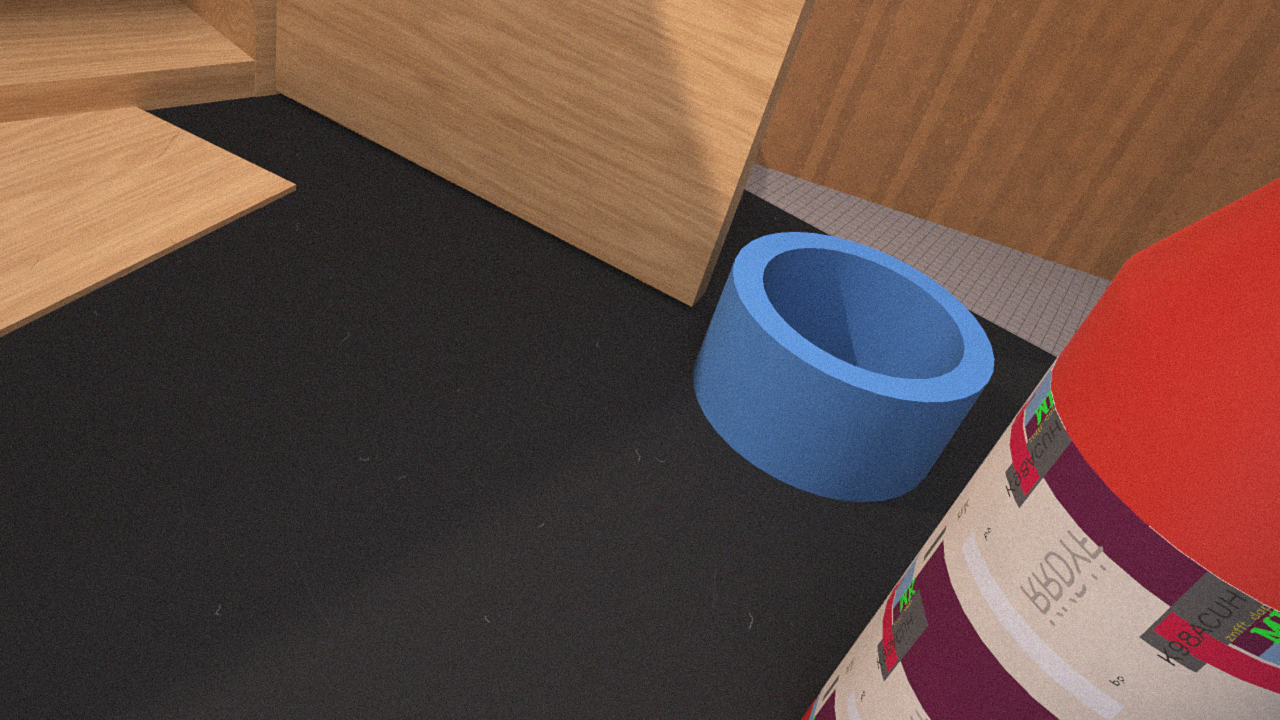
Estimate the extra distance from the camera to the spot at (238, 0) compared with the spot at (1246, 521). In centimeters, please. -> The range offset of the spot at (238, 0) beyond the spot at (1246, 521) is 28.1 centimetres.
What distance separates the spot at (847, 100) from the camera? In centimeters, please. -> The z-distance from the camera to the spot at (847, 100) is 262.9 centimetres.
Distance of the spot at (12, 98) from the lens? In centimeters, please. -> Measured from the camera, the spot at (12, 98) is 34.5 centimetres away.
